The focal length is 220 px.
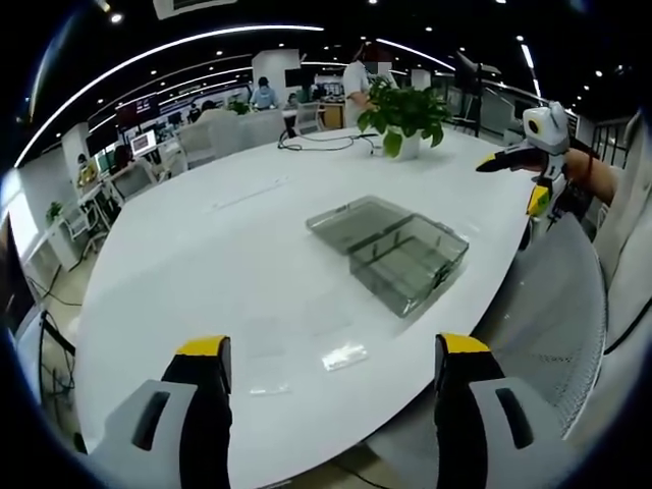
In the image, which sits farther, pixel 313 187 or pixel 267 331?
pixel 313 187

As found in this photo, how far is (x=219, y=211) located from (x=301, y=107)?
2783mm

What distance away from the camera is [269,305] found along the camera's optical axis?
11.17 inches

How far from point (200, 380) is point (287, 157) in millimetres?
858

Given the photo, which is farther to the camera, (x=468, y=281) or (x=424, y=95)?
(x=424, y=95)

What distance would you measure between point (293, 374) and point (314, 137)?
1.172 metres

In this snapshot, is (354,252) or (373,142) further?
(373,142)

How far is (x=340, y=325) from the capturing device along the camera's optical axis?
257 millimetres

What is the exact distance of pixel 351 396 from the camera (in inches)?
7.29

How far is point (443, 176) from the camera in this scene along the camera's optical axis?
615 mm

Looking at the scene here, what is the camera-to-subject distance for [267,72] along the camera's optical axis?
12.486ft

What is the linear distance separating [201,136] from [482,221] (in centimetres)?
196.8

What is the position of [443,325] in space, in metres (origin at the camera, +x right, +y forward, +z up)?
(0.149, 0.241, -0.108)

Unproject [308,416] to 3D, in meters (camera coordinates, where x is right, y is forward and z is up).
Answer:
(-0.024, 0.169, -0.178)

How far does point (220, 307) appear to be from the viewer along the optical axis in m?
0.279

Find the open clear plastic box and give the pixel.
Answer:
(398,259)

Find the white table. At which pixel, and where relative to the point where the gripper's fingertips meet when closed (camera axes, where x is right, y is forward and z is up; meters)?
[194, 266], offset (-0.264, 0.232, 0.016)

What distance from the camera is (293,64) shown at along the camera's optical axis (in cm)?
381.1

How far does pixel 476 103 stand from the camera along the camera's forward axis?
1441mm
